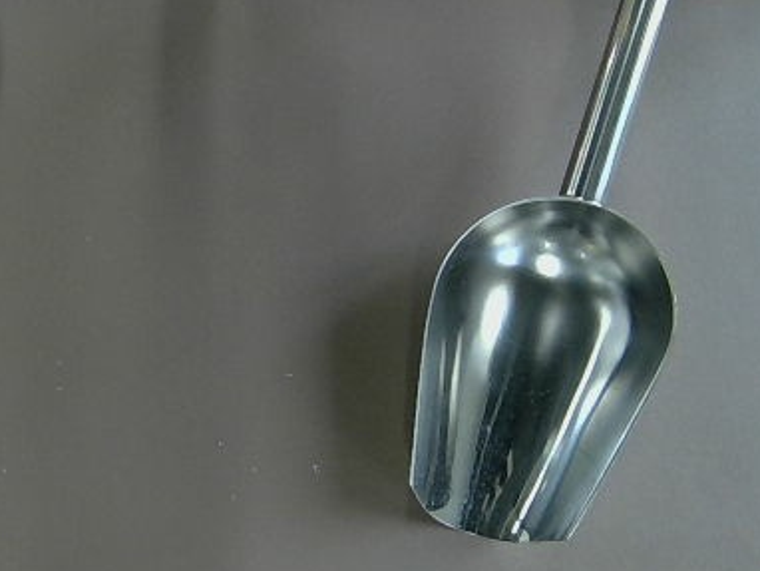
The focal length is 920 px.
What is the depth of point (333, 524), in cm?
40.6
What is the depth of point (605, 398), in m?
0.381
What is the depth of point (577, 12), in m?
0.434
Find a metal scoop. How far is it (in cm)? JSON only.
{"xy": [552, 299], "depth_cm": 39.4}
